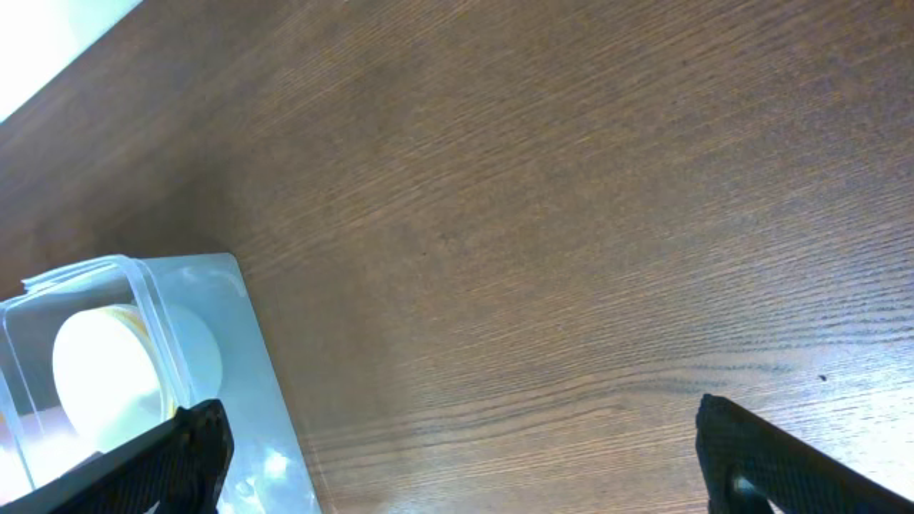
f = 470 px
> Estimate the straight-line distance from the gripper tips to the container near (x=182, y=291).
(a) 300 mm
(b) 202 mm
a
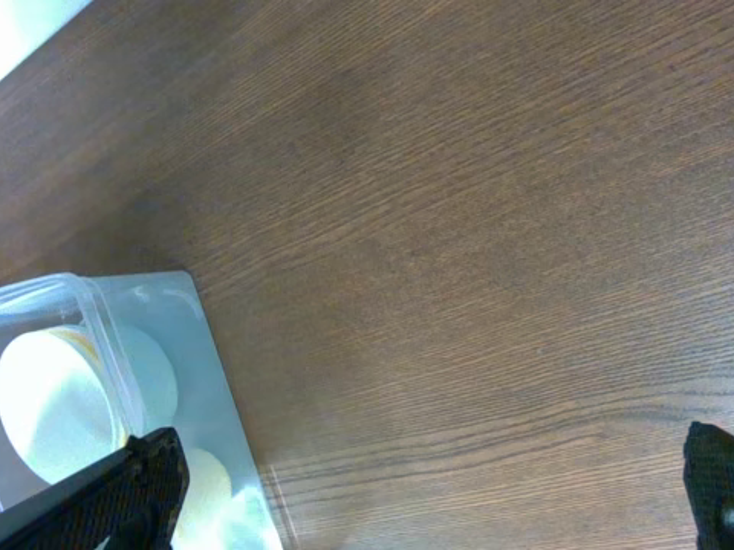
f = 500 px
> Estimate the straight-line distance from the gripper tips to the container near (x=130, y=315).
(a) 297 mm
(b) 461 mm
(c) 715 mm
a
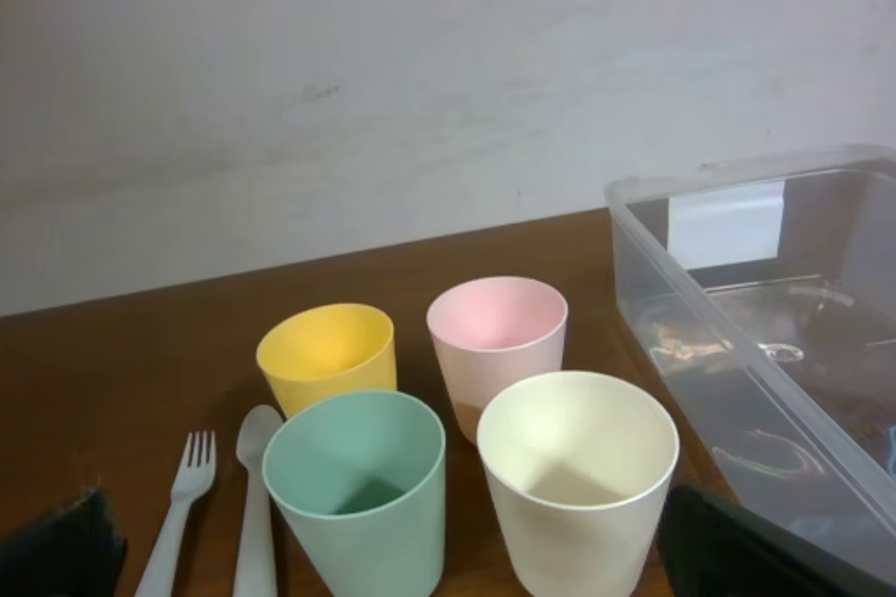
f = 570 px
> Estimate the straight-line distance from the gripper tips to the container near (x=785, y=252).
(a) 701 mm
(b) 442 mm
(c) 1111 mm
b
